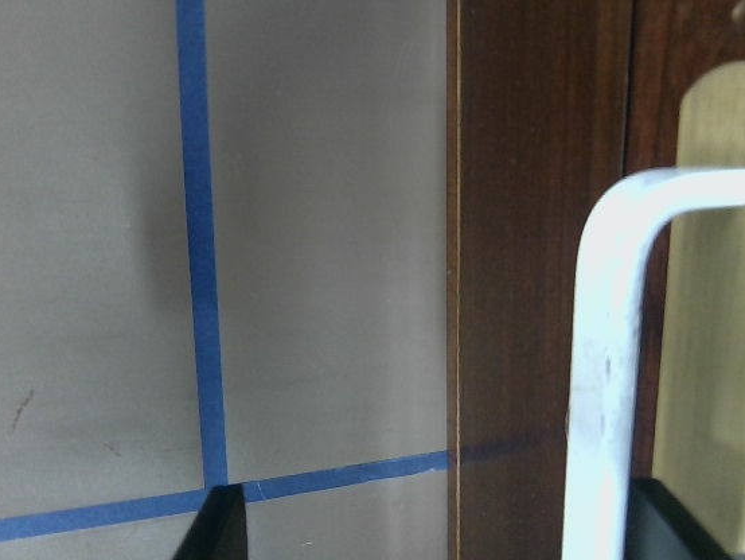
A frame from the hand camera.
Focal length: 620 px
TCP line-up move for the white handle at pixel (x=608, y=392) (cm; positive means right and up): [3.4, 3.6]
